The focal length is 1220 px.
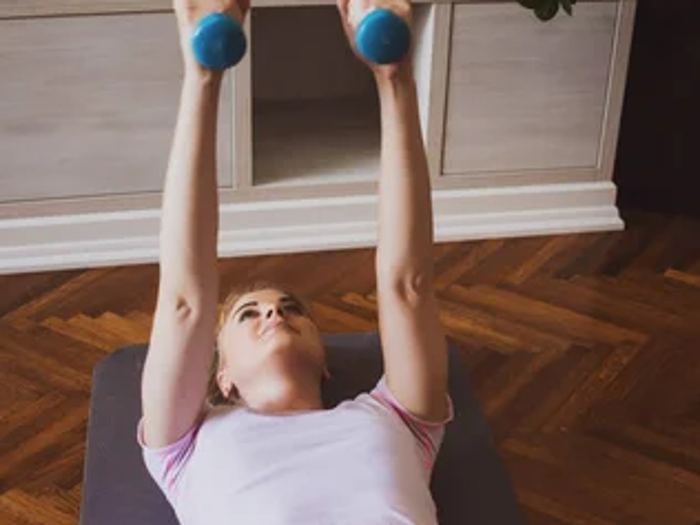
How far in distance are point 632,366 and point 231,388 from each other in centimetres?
96

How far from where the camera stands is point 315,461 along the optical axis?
4.60ft

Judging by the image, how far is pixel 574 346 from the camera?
2.33m

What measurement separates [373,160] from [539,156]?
369mm

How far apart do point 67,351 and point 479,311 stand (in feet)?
2.64

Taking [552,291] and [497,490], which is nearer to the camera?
[497,490]

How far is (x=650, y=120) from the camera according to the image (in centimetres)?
280

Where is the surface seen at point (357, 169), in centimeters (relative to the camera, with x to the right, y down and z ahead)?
(2, -20, 271)

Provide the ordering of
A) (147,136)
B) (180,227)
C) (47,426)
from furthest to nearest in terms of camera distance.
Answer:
(147,136), (47,426), (180,227)

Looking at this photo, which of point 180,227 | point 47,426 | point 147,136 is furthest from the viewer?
point 147,136

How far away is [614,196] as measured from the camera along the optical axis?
2.81 meters

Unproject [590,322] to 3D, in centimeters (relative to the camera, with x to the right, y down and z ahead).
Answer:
(47, 12, 241)

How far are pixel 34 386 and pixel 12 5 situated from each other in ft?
2.44

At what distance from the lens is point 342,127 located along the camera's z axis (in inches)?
114

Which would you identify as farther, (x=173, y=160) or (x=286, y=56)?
(x=286, y=56)

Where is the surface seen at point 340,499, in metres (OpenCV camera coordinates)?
(-0.01, 0.26, 1.35)

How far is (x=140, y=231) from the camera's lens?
2.58 metres

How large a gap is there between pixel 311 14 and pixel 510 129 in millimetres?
578

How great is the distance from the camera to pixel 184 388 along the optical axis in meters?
1.48

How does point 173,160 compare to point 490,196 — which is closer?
point 173,160

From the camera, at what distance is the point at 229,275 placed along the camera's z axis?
2520 mm

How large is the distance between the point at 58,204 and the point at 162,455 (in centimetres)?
115

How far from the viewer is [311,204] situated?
2.65 m
